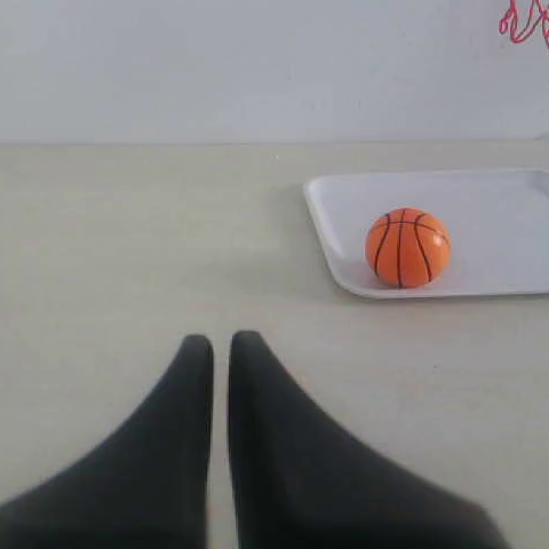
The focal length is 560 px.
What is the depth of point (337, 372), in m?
0.365
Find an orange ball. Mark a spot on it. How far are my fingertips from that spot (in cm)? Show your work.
Where the fingertips would meet: at (228, 399), depth: about 12.0 cm
Orange ball: at (406, 246), depth: about 39.9 cm
Forward = object depth - fingertip depth = 39.9 - 12.0 = 27.9 cm
Right of the fingertips: about 13.0 cm
Down from the fingertips: about -3.4 cm
Straight-line distance = sqrt(forward^2 + right^2 + down^2) = sqrt(27.9^2 + 13.0^2 + (-3.4)^2) = 31.0 cm
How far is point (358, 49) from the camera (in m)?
0.615
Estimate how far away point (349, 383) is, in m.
0.356
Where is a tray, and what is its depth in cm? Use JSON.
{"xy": [520, 228], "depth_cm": 50.5}
